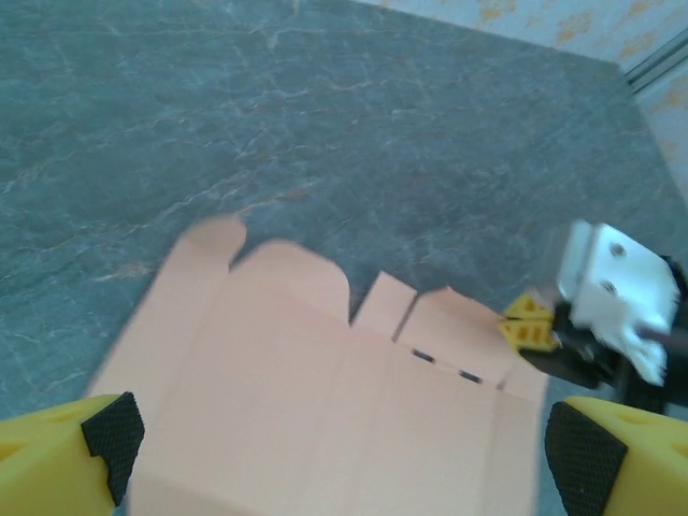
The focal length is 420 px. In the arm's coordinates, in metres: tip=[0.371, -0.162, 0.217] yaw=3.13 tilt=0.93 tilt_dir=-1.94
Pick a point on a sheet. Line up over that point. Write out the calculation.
Sheet: at (312, 410)
Spot straight below the gripper: (208, 430)
Offset right in the picture ~ 0.070 m
Offset up in the picture ~ 0.014 m
Picture right, in the arm's axes = (cos(yaw), sin(yaw)) = (cos(3.13), sin(3.13)) = (-1.000, 0.012)
Picture up, in the arm's axes = (-sin(yaw), cos(yaw)) = (-0.012, -1.000)
Move = offset right * picture right + offset up * picture up = 0.070 * (-1.000, 0.012) + 0.014 * (-0.012, -1.000) = (-0.070, -0.013) m
New position = tip + move = (0.371, -0.162) + (-0.070, -0.013) = (0.301, -0.175) m
Distance to move = sqrt((-0.070)**2 + (-0.013)**2) = 0.071 m
Already lined up (within 0.02 m)? 0.071 >= 0.02, so no
